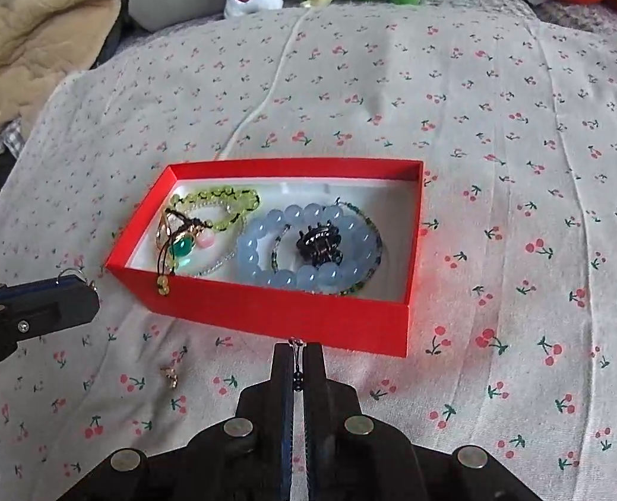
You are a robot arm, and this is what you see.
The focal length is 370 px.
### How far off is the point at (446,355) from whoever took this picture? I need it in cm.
approximately 17.9 cm

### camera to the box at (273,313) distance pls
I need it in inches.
approximately 7.2 in

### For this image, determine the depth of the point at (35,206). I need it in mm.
approximately 382 mm

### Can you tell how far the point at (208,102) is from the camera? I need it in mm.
approximately 407 mm

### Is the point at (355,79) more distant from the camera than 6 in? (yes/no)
yes

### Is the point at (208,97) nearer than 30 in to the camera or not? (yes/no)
yes

